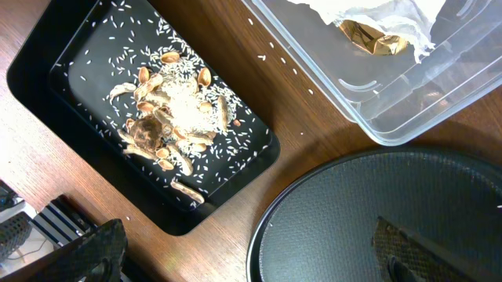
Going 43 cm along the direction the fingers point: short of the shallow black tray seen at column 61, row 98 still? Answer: no
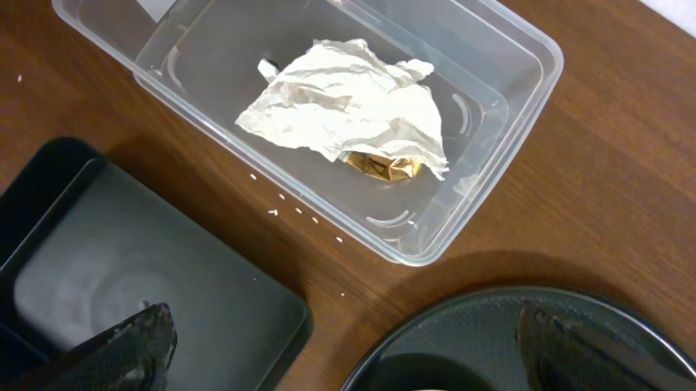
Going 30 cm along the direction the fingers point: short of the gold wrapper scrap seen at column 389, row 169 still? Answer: no
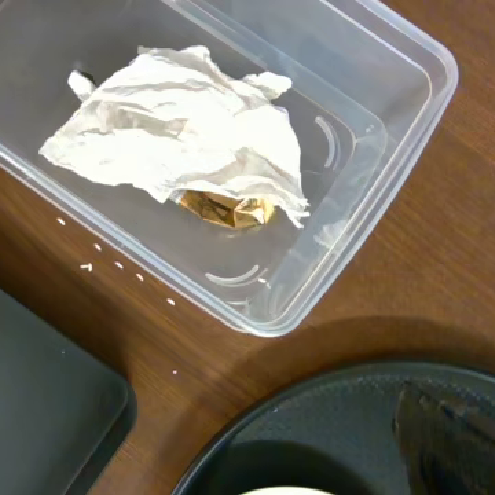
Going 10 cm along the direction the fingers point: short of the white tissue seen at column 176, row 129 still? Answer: yes
